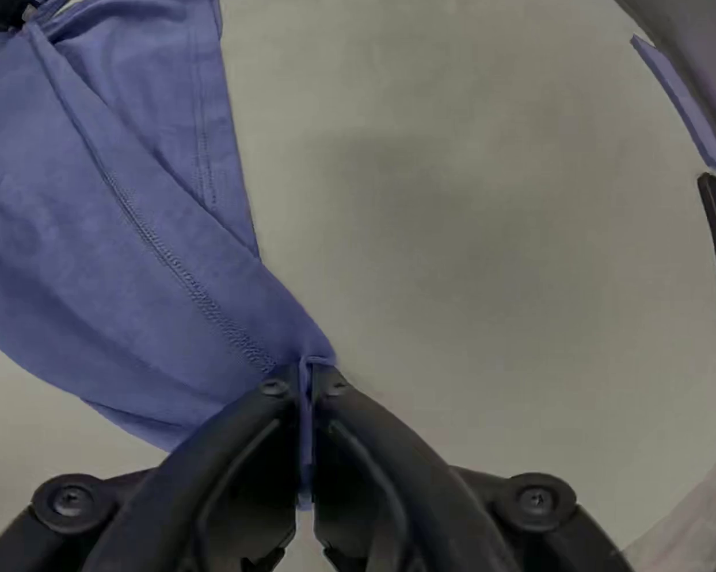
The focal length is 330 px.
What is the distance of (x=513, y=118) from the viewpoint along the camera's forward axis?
6.55 inches

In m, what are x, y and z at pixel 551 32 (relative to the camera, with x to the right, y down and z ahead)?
(0.175, -0.195, 0.187)

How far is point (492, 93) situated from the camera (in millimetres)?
165

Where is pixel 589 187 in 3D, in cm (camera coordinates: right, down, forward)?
(14.8, -5.3, 16.9)

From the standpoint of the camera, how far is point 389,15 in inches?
6.45

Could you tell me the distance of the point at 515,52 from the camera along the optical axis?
0.172m

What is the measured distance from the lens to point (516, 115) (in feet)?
0.547

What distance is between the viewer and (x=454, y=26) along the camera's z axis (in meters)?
0.168

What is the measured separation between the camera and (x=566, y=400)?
0.517 feet

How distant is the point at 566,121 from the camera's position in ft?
0.558

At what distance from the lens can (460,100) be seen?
16.3cm
